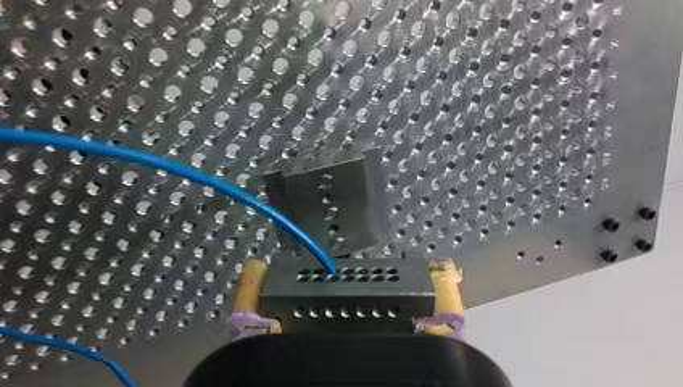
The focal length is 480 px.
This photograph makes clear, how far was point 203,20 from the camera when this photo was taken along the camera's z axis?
0.830ft

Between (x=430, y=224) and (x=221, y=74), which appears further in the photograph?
(x=430, y=224)

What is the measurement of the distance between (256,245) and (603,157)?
0.812 ft

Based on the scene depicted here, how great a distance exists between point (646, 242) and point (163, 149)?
1.200 ft

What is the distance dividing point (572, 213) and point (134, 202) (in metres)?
0.301

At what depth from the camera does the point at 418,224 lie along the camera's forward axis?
0.337 m

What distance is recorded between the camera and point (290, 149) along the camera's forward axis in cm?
29.2

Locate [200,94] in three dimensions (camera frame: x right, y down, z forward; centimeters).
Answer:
(-7.9, -6.2, 26.8)

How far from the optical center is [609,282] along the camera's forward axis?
1.274ft

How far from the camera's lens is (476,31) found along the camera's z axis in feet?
0.930

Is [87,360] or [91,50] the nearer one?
[91,50]

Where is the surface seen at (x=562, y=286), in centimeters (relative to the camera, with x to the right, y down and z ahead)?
(17.4, 6.2, 38.5)

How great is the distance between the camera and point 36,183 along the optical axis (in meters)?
0.270

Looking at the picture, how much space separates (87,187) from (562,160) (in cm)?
30.5

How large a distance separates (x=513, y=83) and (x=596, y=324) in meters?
0.221

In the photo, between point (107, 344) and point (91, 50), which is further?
point (107, 344)

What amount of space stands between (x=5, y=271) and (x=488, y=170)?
310mm

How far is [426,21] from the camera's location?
0.904 feet

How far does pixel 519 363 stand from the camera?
0.404 m

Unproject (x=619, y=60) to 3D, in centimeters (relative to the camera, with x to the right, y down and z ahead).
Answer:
(17.6, -9.3, 31.0)

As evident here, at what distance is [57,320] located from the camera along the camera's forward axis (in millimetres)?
315
